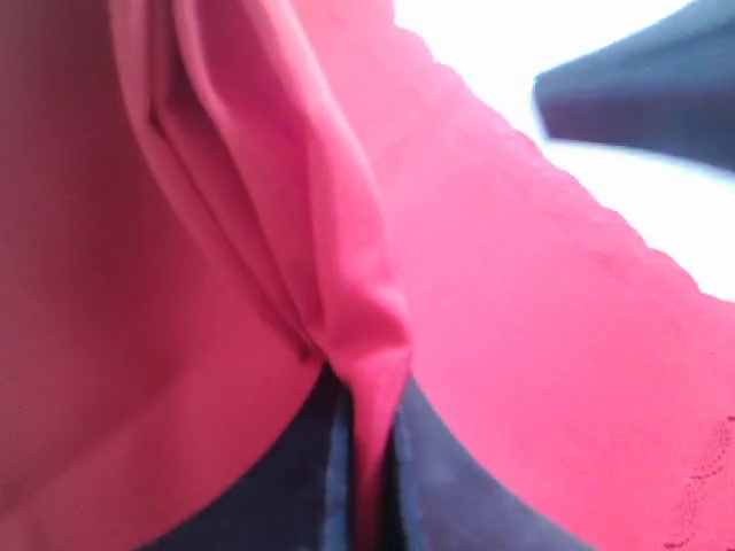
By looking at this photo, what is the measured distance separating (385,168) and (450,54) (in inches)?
3.57

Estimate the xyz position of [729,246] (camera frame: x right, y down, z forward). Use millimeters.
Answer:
(216, -2, 339)

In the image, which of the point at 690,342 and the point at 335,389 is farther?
the point at 690,342

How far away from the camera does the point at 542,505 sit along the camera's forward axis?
0.269 metres

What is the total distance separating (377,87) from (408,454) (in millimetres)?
272

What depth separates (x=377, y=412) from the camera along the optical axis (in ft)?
0.309

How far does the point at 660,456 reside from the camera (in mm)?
288

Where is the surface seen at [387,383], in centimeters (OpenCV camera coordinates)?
(0.4, 2.4, 10.2)

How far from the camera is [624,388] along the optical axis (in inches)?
11.65

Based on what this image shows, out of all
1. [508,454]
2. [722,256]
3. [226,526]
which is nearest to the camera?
[226,526]

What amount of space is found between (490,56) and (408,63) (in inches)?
2.17

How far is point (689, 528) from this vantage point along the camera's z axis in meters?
0.279

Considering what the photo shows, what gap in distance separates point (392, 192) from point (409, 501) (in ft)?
0.810

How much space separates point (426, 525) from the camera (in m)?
0.063

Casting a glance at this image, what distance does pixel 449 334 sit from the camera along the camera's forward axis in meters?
0.289

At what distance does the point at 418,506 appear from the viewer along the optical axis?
67 mm

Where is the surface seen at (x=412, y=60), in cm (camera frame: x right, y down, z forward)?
(2.8, -11.3, 33.6)

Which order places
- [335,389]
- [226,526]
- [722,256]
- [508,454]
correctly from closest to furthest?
[226,526], [335,389], [508,454], [722,256]

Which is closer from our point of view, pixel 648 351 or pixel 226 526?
pixel 226 526

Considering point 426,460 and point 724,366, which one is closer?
point 426,460

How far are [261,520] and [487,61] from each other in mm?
332

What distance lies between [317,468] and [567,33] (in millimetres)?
365

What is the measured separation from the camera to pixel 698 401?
302 mm
